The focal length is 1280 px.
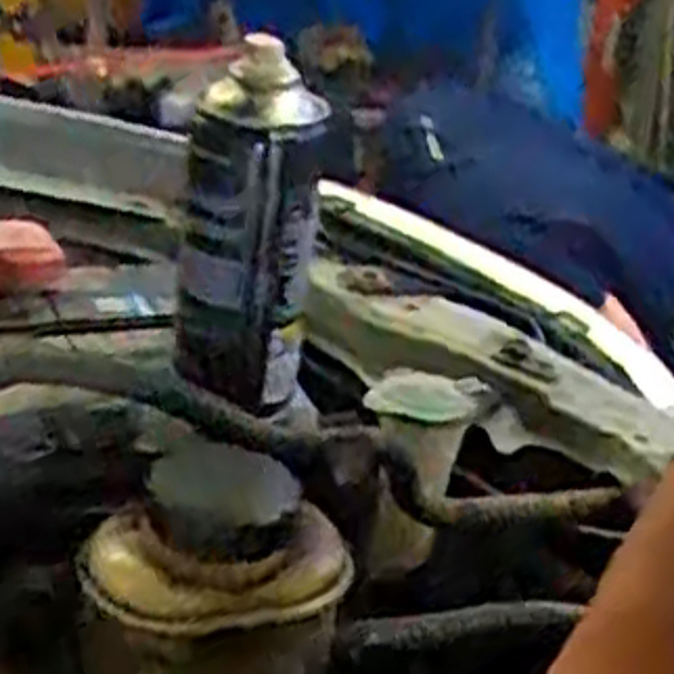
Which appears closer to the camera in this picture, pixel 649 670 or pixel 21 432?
pixel 649 670

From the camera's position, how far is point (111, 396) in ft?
2.013

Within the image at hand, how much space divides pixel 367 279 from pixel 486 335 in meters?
0.091

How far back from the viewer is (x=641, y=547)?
0.438m

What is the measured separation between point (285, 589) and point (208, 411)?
0.370 feet

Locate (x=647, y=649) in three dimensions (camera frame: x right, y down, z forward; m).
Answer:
(0.100, 0.101, 0.418)

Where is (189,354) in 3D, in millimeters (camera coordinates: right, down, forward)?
(-74, 9, 641)

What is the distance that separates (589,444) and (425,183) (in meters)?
1.238

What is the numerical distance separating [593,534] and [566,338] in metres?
0.147

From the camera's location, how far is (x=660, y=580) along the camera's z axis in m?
0.428

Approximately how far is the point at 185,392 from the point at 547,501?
0.229 m

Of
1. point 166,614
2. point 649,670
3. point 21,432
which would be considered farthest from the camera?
point 21,432

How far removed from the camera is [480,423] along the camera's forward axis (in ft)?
2.487

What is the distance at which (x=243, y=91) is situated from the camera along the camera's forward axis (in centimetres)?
60.9

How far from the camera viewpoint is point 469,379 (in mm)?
741

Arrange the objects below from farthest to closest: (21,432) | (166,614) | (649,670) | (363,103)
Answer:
(363,103), (21,432), (166,614), (649,670)

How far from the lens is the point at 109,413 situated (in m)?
0.608

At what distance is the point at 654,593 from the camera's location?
42.7cm

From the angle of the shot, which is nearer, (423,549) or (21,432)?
(21,432)

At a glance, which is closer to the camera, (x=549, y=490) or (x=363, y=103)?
(x=549, y=490)

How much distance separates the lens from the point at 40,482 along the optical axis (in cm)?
59.4

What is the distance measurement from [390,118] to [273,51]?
1749 millimetres

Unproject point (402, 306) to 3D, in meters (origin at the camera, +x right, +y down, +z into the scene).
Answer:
(0.042, -0.019, 0.837)
